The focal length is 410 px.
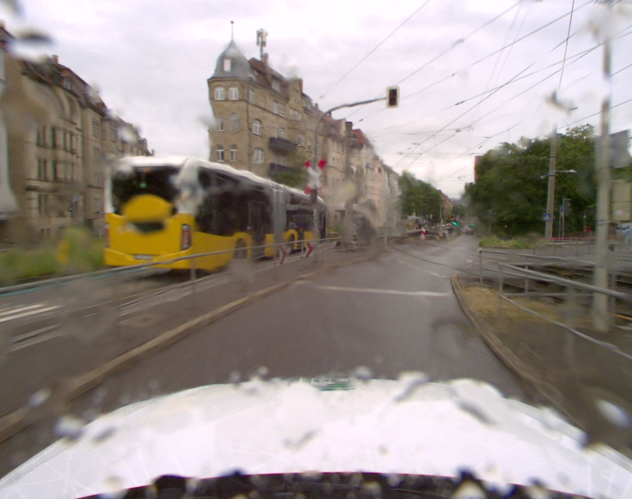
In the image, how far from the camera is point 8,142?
35.1 metres

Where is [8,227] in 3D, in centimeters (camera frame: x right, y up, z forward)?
(-2698, 197, 3587)

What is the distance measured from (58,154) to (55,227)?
718cm

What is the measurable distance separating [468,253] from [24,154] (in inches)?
1473

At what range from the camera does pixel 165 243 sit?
10.5 meters

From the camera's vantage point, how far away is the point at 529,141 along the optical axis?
47.0 m

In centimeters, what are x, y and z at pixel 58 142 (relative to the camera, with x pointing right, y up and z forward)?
(-2521, 1040, 3952)

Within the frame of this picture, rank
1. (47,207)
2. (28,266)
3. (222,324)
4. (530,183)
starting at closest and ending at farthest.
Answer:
(222,324) < (28,266) < (47,207) < (530,183)

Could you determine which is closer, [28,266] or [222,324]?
[222,324]

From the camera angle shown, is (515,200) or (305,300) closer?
(305,300)

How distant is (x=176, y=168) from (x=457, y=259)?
1434 centimetres

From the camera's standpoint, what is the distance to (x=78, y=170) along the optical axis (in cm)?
4674

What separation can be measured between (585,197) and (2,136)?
60.4m

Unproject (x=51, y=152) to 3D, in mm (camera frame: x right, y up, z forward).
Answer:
(-25839, 9412, 39444)

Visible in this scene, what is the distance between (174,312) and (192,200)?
4.48 metres

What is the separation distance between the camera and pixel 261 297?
8.78 meters

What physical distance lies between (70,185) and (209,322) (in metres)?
43.7

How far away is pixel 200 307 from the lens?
282 inches

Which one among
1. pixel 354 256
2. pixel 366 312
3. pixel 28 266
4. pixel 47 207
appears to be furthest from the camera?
pixel 47 207

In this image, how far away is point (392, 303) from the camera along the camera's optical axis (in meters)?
8.42

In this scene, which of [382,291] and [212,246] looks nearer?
[382,291]

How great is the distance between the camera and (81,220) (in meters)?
47.7

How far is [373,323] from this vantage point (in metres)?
6.83
